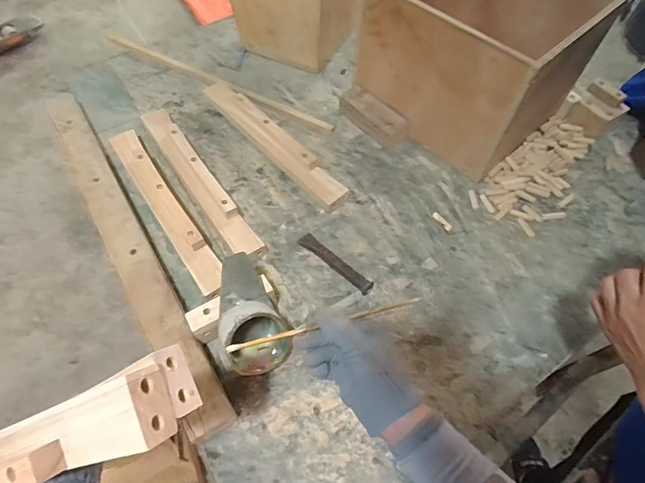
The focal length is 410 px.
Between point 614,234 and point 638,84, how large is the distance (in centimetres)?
41.0

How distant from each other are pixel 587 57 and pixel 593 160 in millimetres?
190

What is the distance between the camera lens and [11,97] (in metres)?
2.144

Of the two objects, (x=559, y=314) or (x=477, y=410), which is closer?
(x=477, y=410)

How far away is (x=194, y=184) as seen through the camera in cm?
69.3

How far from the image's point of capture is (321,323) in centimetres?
37.0

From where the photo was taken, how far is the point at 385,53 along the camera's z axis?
2.319ft

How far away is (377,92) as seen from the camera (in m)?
0.793

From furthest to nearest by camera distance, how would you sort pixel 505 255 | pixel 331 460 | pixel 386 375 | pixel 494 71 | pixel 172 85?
pixel 172 85 → pixel 505 255 → pixel 494 71 → pixel 331 460 → pixel 386 375

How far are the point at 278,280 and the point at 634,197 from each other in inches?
25.64

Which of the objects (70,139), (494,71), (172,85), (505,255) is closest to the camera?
(494,71)

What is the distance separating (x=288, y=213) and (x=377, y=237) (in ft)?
0.509

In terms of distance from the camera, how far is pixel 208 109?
2.751 feet

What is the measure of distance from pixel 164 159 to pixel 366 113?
38.9 centimetres

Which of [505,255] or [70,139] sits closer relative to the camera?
[505,255]

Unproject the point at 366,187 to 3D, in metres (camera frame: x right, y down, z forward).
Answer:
(0.079, -0.098, 0.732)

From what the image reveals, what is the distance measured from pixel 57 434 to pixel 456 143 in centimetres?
70.1

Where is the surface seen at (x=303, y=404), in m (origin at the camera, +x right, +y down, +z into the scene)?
(-0.025, 0.215, 0.537)

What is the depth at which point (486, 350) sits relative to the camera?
0.582 m

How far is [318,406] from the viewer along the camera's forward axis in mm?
536

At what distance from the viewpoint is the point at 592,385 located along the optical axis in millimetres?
1253

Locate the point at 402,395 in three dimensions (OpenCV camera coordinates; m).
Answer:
(0.067, 0.129, 0.342)

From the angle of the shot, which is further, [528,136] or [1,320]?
[1,320]
